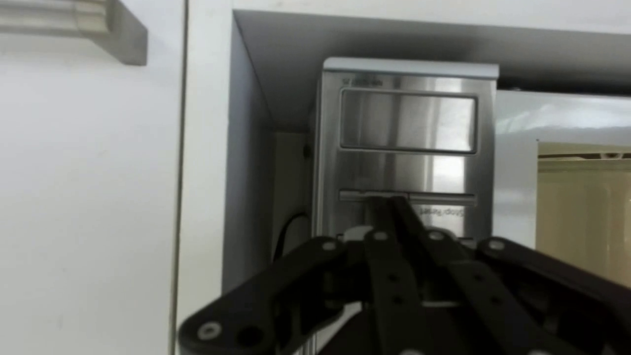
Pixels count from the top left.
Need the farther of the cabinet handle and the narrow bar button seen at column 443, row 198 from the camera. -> the narrow bar button
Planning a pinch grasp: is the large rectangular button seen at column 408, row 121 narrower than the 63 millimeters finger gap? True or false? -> true
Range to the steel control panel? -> approximately 175 millimeters
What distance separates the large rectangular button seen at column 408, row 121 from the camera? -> approximately 175 millimeters
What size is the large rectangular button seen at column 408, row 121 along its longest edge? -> approximately 67 millimeters
